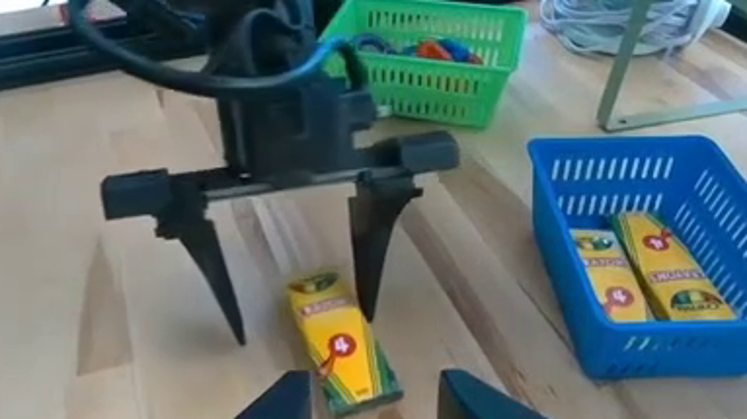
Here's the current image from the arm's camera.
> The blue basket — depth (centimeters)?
39.1 cm.
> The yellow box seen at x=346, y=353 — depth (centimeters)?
32.2 cm.
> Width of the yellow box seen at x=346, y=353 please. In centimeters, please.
3.5 cm.
